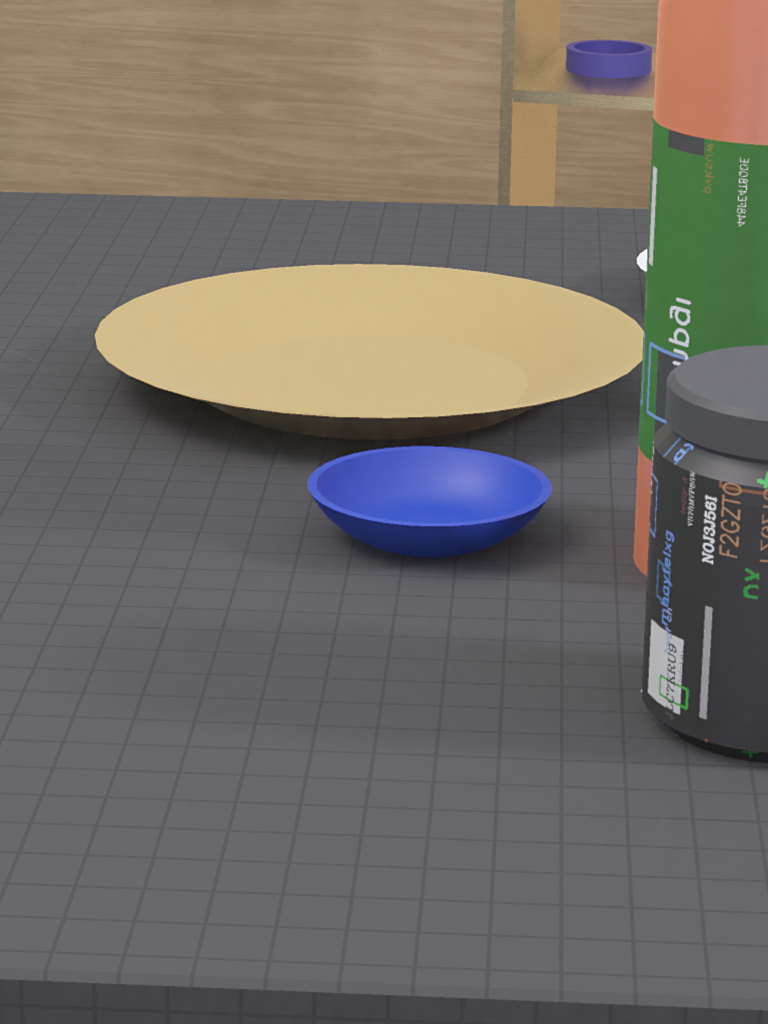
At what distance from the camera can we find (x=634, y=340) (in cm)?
113.6

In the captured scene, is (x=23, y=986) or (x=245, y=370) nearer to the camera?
(x=23, y=986)

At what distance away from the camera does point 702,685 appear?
2.642 feet

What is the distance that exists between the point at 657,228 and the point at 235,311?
32.3cm

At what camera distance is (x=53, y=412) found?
3.639ft

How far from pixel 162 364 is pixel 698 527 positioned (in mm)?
385

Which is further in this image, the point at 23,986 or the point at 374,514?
the point at 374,514

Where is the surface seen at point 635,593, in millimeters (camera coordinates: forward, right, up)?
(934, 82, -27)

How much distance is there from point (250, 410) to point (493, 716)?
247mm

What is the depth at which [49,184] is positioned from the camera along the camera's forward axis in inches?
154.64

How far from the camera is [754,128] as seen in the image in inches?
34.54

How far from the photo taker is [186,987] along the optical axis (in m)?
0.689

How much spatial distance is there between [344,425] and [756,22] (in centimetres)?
25.9

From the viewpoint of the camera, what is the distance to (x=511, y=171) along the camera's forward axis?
2.999 meters

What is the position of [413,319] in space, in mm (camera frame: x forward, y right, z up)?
(1210, 12, 81)

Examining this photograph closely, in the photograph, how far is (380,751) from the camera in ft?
2.672

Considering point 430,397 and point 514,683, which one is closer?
point 514,683
